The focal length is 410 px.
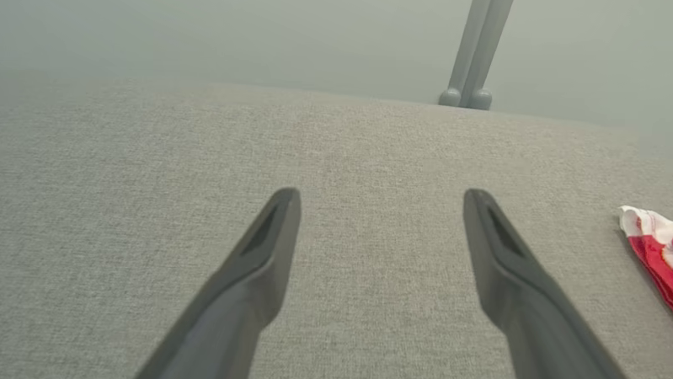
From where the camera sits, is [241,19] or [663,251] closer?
[663,251]

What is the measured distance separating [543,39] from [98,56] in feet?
2.383

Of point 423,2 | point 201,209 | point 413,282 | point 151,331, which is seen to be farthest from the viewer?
point 423,2

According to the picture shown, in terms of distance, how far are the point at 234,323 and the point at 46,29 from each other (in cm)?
73.7

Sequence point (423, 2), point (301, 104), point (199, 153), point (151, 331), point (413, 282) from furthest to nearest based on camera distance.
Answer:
point (423, 2), point (301, 104), point (199, 153), point (413, 282), point (151, 331)

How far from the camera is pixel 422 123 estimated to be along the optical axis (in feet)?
1.168

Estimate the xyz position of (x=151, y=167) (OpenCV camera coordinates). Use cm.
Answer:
(-11.5, -1.4, 26.5)

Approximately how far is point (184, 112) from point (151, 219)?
118mm

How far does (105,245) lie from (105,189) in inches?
1.74

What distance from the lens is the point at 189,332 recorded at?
0.071 metres

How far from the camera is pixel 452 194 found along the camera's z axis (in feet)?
0.892

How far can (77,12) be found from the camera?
61.2cm

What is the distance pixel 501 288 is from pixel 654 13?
0.815 metres

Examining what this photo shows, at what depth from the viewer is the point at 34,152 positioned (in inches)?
10.47

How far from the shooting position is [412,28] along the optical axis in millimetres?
641

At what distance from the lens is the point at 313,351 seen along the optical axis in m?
0.181

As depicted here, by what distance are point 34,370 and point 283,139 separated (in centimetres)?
19.3

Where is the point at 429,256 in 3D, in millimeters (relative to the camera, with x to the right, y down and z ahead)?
(53, 37, 227)

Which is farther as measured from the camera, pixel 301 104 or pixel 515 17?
pixel 515 17

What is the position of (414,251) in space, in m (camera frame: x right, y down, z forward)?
(0.045, 0.035, 0.229)

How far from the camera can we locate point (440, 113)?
385 millimetres

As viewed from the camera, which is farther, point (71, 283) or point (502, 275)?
point (71, 283)

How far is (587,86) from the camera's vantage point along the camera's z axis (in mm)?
715
